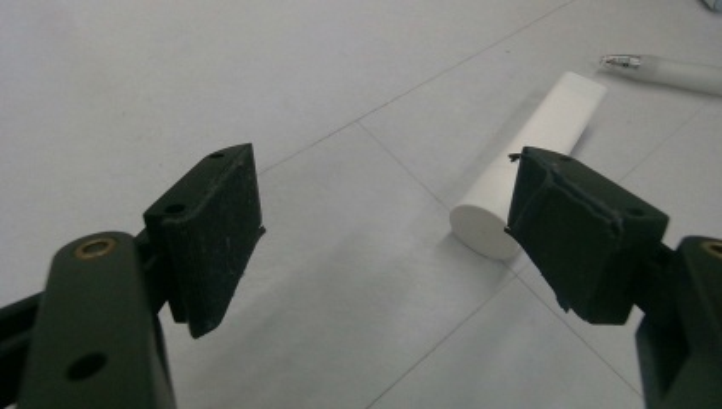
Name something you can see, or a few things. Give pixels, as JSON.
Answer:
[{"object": "white cylinder", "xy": [520, 186]}]

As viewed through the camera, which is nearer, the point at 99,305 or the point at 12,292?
the point at 99,305

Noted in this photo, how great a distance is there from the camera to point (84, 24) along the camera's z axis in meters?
0.205

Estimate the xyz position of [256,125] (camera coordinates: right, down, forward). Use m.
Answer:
(-0.047, -0.036, 0.167)

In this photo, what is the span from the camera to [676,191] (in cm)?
14.9

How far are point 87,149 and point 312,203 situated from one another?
10.3cm

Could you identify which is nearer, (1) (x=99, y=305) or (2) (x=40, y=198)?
(1) (x=99, y=305)

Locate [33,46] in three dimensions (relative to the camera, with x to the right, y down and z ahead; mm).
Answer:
(-173, -83, 194)

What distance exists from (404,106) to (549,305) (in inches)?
4.07

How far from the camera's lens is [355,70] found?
186 mm

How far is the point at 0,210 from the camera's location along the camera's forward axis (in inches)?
5.61

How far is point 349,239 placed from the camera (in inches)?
5.41

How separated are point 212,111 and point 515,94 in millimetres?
144

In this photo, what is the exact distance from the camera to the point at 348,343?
11.8cm

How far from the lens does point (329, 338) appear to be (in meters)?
0.119

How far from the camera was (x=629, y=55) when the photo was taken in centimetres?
18.1

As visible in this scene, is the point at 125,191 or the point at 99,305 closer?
the point at 99,305

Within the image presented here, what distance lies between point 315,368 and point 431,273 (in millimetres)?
50
